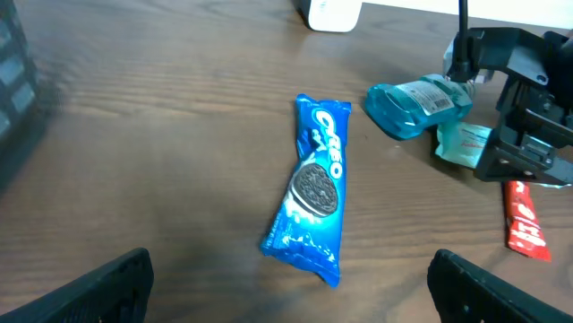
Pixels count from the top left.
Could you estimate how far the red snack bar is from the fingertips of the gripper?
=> 11.5 inches
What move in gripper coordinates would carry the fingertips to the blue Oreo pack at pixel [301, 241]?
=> right 0.4 inches, down 2.8 inches, forward 3.6 inches
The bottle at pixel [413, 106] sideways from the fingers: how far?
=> right 5.5 inches
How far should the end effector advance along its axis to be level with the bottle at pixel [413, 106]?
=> 9.9 inches
